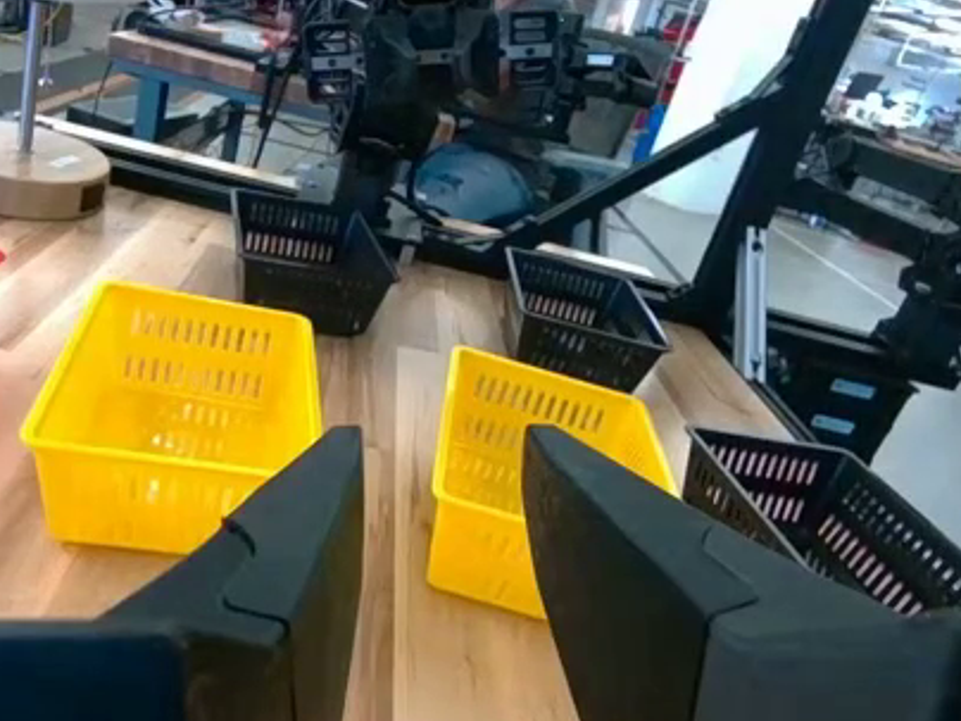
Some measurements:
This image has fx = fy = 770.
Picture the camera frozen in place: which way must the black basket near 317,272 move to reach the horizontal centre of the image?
right
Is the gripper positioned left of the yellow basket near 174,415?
No.
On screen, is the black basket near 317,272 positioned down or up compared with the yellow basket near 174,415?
up
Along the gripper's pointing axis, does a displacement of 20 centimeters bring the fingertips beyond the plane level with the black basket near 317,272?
No.
